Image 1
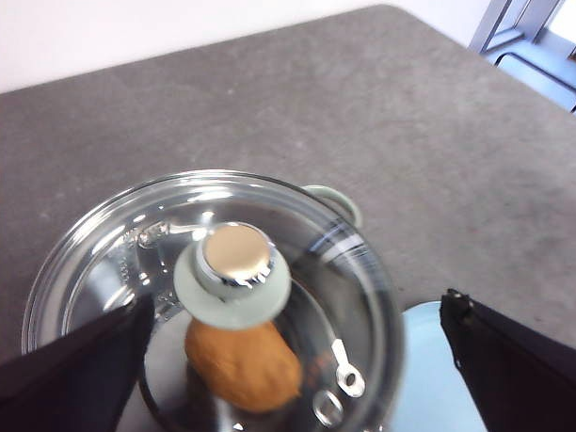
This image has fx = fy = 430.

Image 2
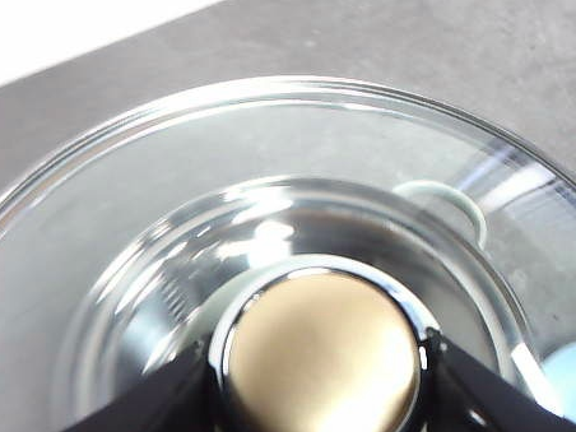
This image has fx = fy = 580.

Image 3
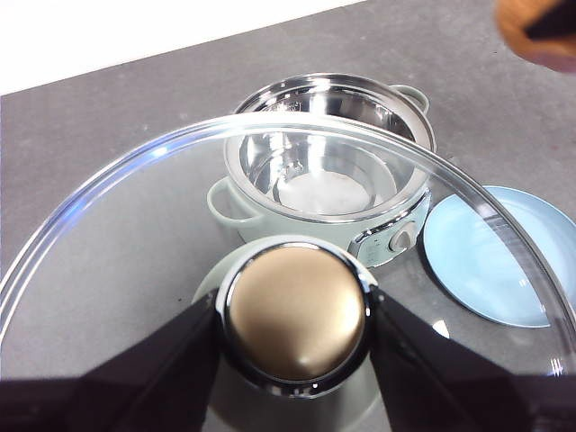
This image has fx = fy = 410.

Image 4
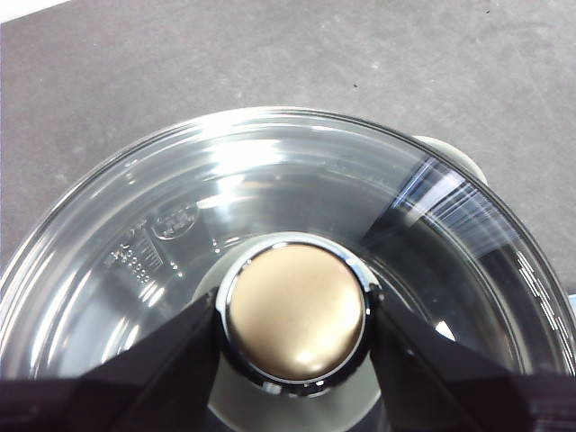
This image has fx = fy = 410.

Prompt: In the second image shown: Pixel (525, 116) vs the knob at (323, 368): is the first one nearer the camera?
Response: No.

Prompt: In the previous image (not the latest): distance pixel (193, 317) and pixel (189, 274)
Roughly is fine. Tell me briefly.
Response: approx 42cm

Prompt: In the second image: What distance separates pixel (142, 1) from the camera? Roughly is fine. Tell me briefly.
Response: 67cm or so.

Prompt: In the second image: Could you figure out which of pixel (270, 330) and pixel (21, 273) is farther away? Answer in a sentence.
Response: That's pixel (21, 273).

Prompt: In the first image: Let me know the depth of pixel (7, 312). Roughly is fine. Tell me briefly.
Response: Depth: 40cm.

